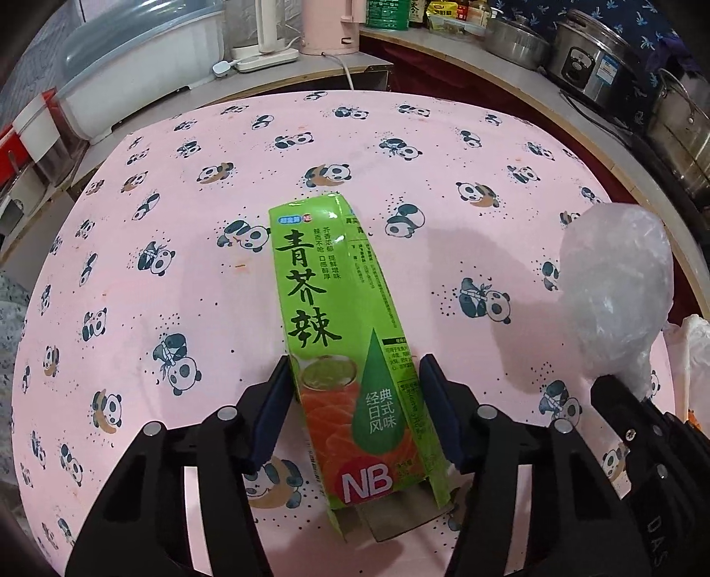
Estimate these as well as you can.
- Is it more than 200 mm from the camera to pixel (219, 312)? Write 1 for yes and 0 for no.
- 0
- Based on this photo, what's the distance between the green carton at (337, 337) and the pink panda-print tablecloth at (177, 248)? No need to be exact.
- approx. 135 mm
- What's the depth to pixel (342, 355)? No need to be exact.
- approx. 106 mm
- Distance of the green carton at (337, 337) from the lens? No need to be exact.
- approx. 109 mm
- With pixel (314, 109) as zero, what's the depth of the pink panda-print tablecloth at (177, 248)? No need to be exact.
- approx. -92 mm
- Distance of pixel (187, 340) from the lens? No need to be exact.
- approx. 128 mm
